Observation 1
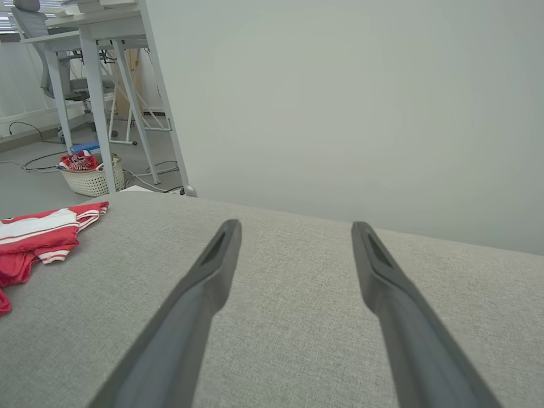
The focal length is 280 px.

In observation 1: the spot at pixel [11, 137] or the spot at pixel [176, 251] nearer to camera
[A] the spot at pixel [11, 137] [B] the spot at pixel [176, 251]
[B]
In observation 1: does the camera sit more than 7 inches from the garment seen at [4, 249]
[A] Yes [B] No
[A]
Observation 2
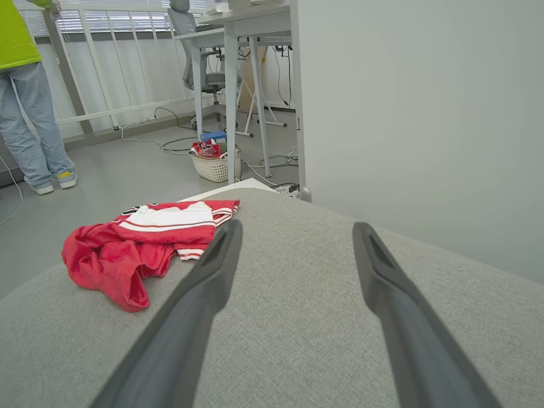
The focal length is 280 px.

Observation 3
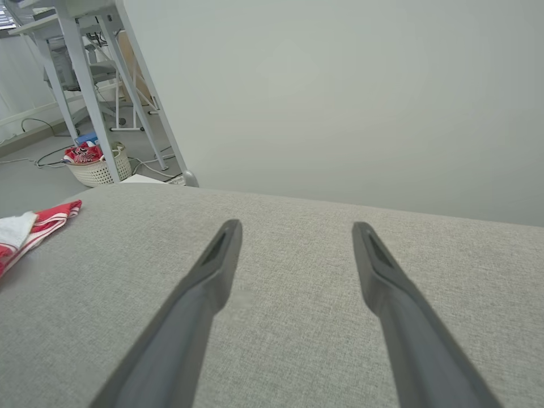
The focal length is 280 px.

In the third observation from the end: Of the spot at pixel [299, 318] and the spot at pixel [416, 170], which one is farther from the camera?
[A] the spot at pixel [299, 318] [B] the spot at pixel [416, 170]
[B]
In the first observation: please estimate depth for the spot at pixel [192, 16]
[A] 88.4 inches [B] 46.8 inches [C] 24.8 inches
[C]
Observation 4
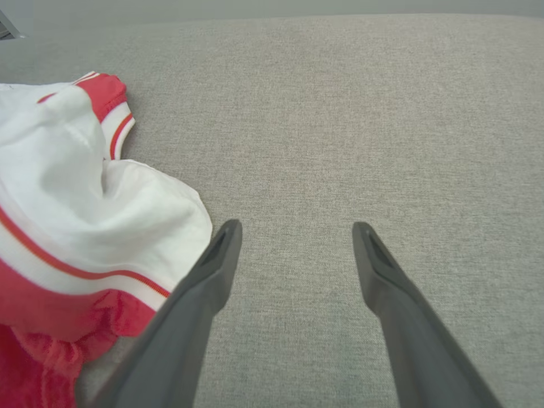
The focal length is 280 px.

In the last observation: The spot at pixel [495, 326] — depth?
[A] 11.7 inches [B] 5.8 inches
[B]
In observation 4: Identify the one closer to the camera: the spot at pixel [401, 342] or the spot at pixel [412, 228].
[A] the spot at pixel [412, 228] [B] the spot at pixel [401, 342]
[B]
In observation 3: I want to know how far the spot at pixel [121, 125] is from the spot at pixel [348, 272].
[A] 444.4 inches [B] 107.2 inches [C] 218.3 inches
[B]
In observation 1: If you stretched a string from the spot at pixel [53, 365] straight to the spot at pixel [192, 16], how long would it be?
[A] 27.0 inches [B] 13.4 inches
[A]
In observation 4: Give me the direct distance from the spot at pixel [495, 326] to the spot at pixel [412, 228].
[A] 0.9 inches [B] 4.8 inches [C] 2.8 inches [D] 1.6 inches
[C]
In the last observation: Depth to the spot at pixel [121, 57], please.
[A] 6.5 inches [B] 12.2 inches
[B]
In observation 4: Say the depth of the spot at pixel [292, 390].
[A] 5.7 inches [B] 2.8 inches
[A]
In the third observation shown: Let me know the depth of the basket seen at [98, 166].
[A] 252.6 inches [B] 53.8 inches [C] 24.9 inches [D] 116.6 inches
[B]
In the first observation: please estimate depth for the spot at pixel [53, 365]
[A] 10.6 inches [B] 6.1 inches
[A]
